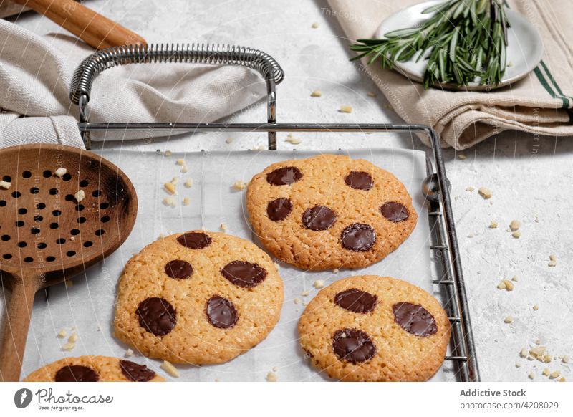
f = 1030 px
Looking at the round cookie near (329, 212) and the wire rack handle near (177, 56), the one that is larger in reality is the wire rack handle.
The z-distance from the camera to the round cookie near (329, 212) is 54.4 cm.
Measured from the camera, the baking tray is 58.5 cm away.
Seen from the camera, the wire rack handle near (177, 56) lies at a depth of 59.3 cm.
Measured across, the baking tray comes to 22.5 cm.
